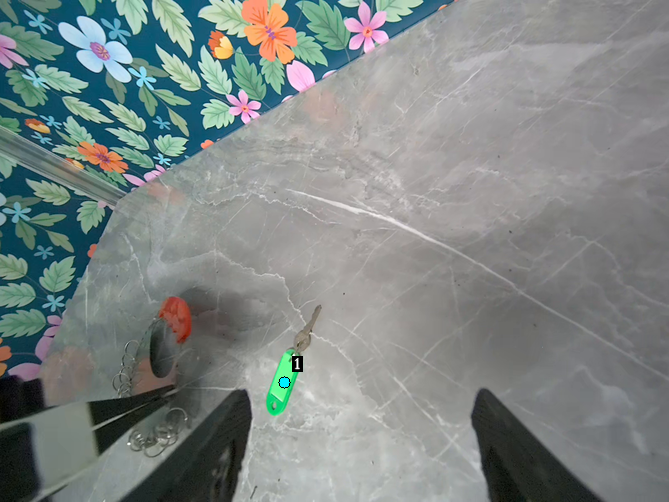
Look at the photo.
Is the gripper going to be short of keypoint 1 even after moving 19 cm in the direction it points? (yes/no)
no
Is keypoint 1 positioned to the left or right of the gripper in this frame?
left
